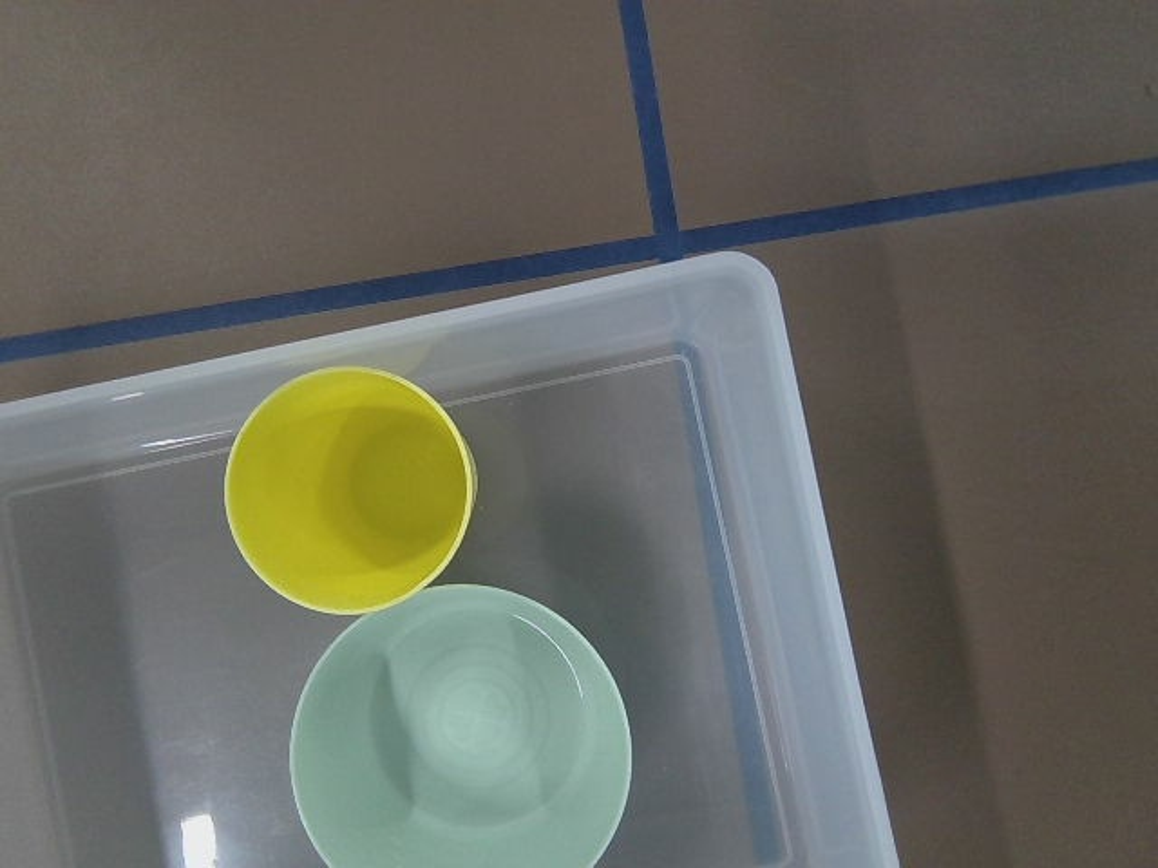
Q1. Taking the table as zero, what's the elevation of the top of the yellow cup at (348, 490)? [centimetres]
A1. Approx. 7.8 centimeters.

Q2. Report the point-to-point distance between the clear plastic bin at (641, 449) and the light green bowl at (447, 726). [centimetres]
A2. Approx. 13.4 centimeters.

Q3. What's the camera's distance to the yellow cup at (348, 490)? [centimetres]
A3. Approx. 33.0 centimeters.

